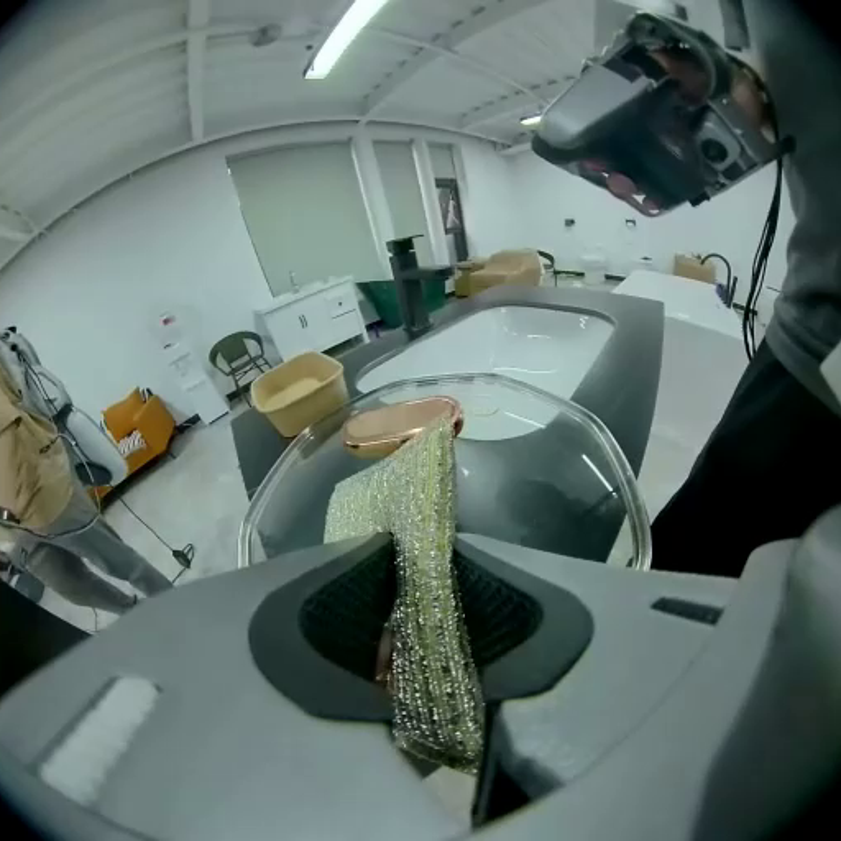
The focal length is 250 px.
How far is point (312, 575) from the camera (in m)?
0.061
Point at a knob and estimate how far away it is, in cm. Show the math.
Location: (403, 422)
Opposite edges: (343, 442), (462, 410)
Span in the image = √((462 - 343)² + (442 - 410)²) = 123 px
Real span ≈ 7.2 cm
Depth = focal length · real span / span in the image = 250 · 7.2 / 123 = 14.6 cm
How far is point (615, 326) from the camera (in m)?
0.355
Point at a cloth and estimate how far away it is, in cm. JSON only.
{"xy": [426, 560], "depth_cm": 8.2}
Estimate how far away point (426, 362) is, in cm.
45.5
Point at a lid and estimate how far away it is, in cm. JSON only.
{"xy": [554, 495], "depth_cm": 16.2}
